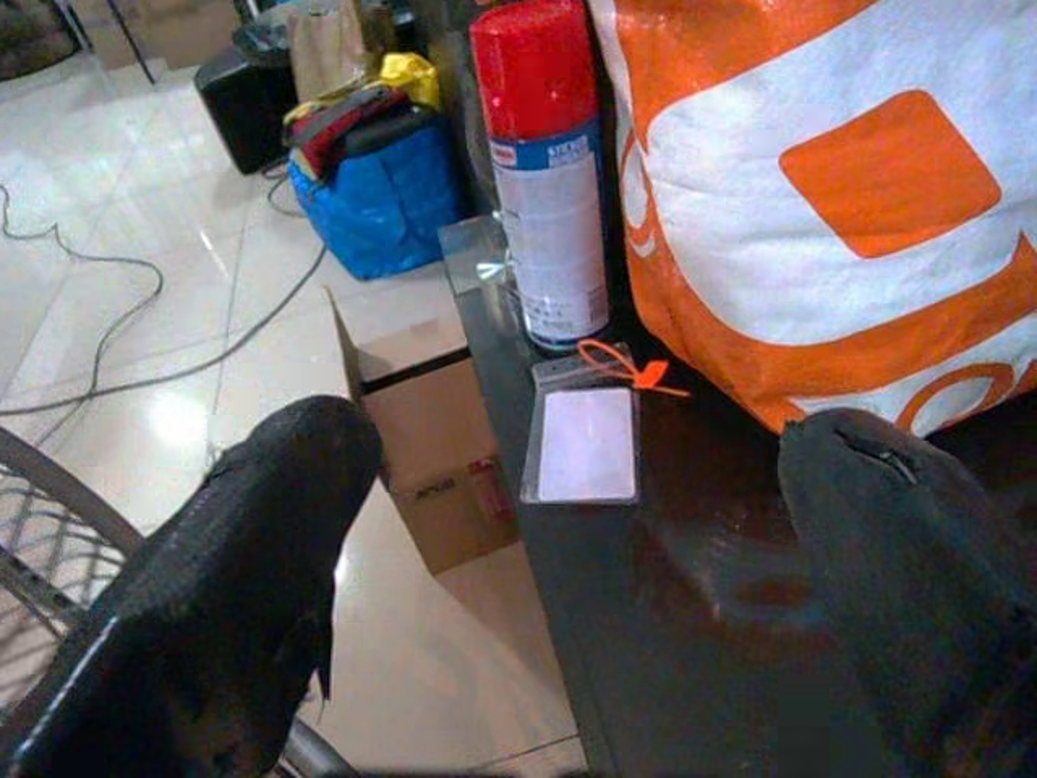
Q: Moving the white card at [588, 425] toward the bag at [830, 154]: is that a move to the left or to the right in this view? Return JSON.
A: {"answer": "right"}
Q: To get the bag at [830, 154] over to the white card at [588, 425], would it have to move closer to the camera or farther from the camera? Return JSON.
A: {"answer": "farther"}
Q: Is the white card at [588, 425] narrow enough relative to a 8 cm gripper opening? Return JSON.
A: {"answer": true}
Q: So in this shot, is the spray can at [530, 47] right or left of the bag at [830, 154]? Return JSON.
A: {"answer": "left"}
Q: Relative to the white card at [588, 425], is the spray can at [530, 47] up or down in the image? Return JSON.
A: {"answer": "up"}
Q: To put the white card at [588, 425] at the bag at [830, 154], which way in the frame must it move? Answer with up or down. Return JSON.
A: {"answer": "up"}
